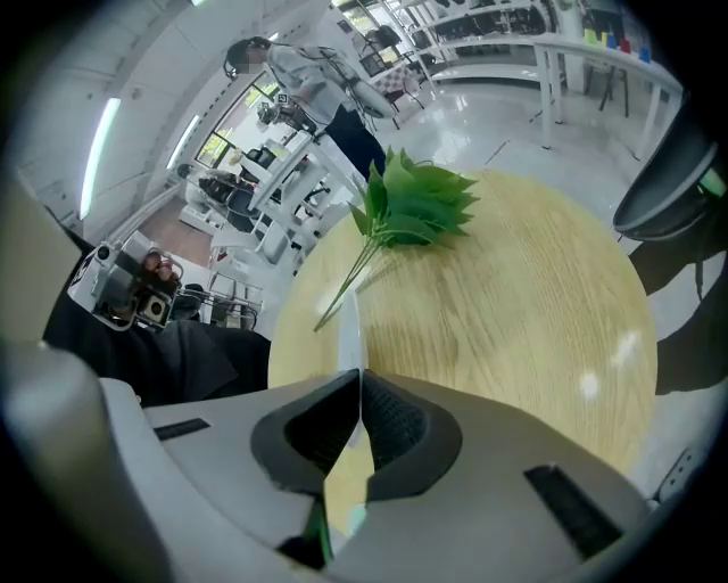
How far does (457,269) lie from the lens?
0.593 ft

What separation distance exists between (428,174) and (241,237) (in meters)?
1.550

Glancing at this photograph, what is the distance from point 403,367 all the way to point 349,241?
0.734 ft

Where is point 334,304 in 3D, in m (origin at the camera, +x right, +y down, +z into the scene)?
(-0.047, 0.027, 0.272)

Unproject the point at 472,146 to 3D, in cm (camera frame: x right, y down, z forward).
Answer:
(87.2, -113.8, 100.6)

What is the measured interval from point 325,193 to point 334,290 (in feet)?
7.199

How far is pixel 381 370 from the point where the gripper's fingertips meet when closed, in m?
0.102

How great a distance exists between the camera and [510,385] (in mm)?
116

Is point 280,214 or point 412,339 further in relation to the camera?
point 280,214

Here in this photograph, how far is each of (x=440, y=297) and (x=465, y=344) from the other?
5.7 cm

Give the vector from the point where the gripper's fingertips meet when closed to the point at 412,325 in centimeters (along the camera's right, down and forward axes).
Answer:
(6.2, -1.0, 8.5)

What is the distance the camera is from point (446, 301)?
0.178 metres

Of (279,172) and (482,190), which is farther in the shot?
(279,172)

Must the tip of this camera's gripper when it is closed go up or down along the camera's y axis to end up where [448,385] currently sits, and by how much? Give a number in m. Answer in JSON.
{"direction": "down", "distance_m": 0.044}

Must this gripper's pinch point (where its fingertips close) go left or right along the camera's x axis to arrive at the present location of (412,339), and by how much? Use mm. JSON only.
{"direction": "right", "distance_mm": 61}

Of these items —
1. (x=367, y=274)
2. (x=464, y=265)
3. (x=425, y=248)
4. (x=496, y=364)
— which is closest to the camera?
(x=496, y=364)

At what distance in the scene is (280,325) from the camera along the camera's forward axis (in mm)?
352

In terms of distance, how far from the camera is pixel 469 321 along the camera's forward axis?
15.8 centimetres

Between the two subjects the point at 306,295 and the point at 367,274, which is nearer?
the point at 367,274

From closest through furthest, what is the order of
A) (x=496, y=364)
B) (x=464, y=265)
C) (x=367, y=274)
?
(x=496, y=364), (x=464, y=265), (x=367, y=274)

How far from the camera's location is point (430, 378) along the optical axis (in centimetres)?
16.0

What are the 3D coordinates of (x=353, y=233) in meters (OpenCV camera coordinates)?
(-0.020, -0.099, 0.306)

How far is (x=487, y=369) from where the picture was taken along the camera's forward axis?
133 mm

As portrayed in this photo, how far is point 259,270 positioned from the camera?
2593mm

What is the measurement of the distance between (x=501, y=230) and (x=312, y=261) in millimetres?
332

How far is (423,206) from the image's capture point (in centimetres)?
16.4

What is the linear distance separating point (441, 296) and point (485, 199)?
14.3cm
